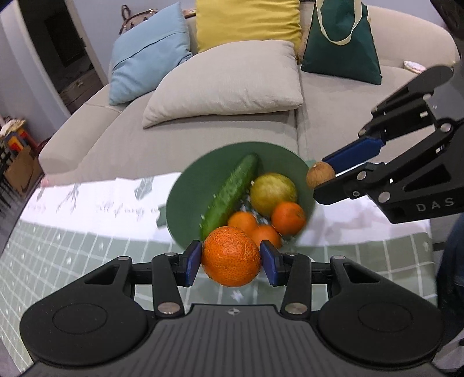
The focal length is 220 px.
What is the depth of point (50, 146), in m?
0.649
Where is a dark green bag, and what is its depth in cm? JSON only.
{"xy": [334, 54], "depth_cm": 47.9}
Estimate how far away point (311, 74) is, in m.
0.585
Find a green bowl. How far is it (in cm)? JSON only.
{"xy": [190, 195], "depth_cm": 32.2}
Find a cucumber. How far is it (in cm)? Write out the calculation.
Position in the image: (223, 206)
Endpoints: (218, 191), (237, 203)
Span in pixels = √((237 - 218)² + (203 - 191)²) = 22 px
Actual span ≈ 3.2 cm
Depth = focal length · actual span / span in pixels = 220 · 3.2 / 22 = 32.0 cm
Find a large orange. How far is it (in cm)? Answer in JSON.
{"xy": [231, 258], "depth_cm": 13.9}
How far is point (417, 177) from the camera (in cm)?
7.7
